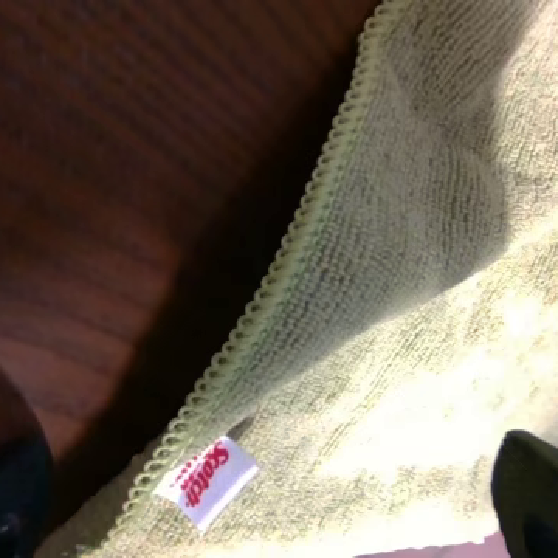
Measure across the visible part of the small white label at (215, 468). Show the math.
Actual size ≈ 1.9 cm
Endpoints: (180, 508), (236, 446)
Size in the image = √((236 - 180)² + (508 - 446)²) = 84 px
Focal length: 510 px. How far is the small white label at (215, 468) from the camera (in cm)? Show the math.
Depth = focal length · actual size / size in the image = 510 · 1.9 / 84 = 11.5 cm
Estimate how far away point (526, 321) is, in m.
0.191
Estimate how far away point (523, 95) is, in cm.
13.0
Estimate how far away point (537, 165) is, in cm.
14.7
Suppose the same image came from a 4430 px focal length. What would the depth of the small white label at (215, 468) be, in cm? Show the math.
Depth = focal length · actual size / size in the image = 4430 · 1.9 / 84 = 100.2 cm
